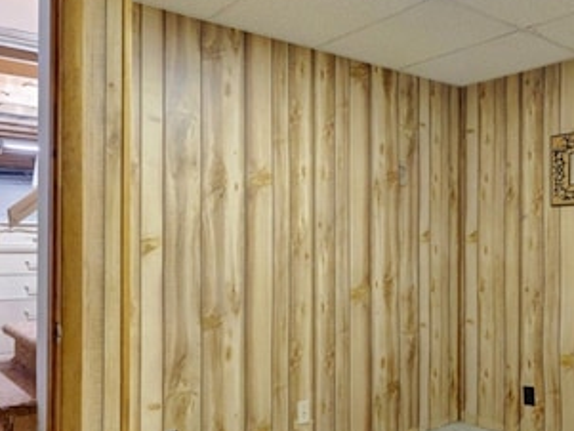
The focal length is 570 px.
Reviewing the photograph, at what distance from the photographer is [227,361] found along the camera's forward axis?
279cm

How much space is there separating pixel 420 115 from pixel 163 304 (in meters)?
2.06

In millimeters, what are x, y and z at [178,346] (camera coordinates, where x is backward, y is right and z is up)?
(-2649, -491, -608)

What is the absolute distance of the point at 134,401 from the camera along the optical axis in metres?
2.52

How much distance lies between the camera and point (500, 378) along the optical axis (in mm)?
3538

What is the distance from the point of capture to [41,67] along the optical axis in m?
2.18

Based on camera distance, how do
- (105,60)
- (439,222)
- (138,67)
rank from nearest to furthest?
(105,60) → (138,67) → (439,222)

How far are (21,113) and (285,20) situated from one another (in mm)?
3188

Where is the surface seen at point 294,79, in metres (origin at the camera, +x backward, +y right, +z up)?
(-3.11, 0.05, 0.73)

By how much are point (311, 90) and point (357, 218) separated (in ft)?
2.53

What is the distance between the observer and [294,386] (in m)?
3.01

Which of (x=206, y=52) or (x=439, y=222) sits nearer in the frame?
(x=206, y=52)

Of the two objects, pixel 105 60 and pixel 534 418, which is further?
pixel 534 418

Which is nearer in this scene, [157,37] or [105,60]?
[105,60]

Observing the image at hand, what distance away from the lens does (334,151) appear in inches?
128

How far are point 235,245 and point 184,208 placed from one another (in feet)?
1.04

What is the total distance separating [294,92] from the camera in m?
3.10

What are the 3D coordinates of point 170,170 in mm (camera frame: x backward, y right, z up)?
(-2689, -523, 200)

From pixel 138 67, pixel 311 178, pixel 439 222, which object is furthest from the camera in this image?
pixel 439 222

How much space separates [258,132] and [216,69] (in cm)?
36

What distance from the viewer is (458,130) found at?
3.87 m

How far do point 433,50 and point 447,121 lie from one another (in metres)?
0.79

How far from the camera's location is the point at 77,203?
1839mm
